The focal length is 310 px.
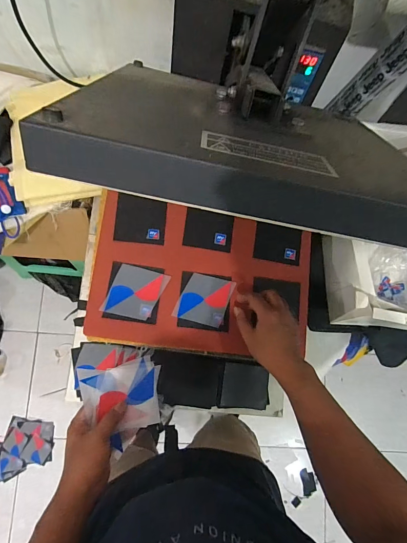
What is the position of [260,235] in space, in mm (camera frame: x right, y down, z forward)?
(105, -60, 587)

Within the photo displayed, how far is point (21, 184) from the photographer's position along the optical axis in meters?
0.64

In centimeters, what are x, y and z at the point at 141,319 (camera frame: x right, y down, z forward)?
(-10.6, 8.7, 51.5)

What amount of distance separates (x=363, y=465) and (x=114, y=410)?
325 millimetres

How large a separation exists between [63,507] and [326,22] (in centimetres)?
74.6

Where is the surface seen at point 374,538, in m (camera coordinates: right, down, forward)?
(0.182, 0.285, 0.302)

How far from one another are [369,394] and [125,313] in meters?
1.20

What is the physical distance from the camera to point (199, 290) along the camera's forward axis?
0.54 m

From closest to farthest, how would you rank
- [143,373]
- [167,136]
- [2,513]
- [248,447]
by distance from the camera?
[167,136], [143,373], [248,447], [2,513]

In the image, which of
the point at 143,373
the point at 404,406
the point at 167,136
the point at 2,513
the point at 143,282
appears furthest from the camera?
the point at 404,406

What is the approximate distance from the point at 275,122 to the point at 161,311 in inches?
12.71

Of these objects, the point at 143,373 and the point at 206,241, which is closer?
the point at 143,373

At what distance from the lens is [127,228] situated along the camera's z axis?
1.823 ft

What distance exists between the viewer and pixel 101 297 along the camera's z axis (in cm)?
51.5

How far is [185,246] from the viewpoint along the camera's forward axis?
56.4cm

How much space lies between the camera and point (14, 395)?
1.12 meters

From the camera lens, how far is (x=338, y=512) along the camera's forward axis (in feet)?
1.13

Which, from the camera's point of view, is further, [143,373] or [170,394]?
[170,394]

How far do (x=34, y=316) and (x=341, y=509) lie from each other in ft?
3.94

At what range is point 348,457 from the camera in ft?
1.12

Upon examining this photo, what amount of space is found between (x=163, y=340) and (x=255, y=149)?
34.4 cm

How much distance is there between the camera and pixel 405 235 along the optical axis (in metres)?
0.27

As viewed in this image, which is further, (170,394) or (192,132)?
(170,394)
